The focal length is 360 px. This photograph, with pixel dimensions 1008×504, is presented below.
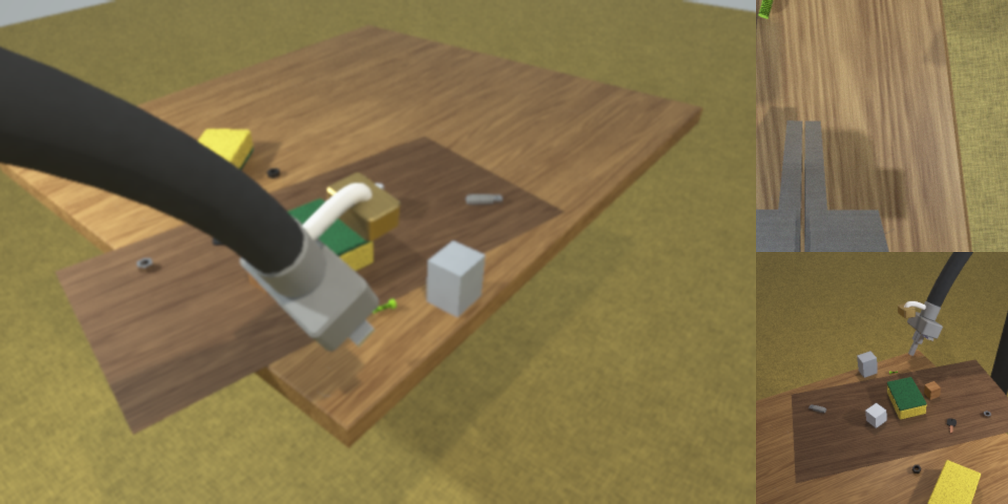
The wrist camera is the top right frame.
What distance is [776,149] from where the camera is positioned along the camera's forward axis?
0.15m

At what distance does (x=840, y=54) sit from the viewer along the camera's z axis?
15.4cm

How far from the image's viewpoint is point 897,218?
158mm

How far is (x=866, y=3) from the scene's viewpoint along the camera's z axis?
0.503ft

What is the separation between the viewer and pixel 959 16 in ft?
3.09

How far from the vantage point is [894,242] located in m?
0.16

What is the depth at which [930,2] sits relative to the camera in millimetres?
155

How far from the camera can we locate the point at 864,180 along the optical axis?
15.7cm

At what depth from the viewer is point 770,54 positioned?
0.497 feet
